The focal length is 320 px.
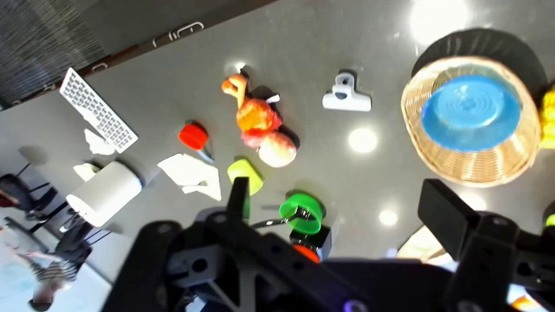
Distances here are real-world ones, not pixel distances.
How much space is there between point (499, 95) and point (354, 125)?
0.24 metres

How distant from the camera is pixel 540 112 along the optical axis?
43.4 cm

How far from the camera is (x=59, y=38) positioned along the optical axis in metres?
2.44

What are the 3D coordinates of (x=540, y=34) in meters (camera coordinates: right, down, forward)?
(0.330, -0.154, 0.400)

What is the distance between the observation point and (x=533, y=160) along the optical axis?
1.475ft

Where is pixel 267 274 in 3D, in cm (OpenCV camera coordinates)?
(-0.3, 3.2, 8.5)

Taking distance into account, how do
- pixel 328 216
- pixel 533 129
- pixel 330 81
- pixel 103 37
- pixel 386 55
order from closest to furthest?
pixel 533 129, pixel 386 55, pixel 330 81, pixel 328 216, pixel 103 37

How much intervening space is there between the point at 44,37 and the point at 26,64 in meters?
0.59

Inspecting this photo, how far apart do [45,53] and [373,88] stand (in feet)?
10.09

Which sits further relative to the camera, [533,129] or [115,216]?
[115,216]

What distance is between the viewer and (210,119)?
832mm

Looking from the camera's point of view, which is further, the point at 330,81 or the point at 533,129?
the point at 330,81

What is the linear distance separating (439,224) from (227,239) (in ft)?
0.32

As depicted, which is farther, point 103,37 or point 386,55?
point 103,37

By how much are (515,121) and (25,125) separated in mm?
1905

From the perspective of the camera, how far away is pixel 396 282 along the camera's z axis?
8.8 cm

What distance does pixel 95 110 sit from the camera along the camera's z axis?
110.9 centimetres

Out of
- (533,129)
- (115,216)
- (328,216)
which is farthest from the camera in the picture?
(115,216)

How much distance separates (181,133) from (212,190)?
10.78 inches

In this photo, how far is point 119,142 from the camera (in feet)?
3.85

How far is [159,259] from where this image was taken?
93mm

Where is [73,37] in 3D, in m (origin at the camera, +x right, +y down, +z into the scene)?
(-1.501, -0.872, 2.340)

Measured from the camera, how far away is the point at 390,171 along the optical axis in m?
0.65
